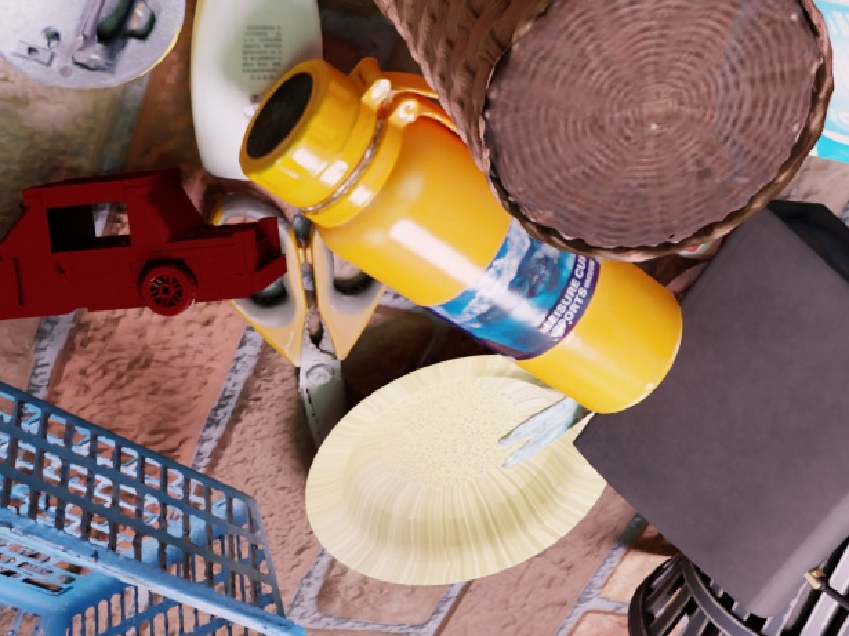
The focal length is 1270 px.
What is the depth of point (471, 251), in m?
0.56
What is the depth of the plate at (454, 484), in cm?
75.1
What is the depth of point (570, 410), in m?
0.70
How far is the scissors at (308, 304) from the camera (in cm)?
69.3
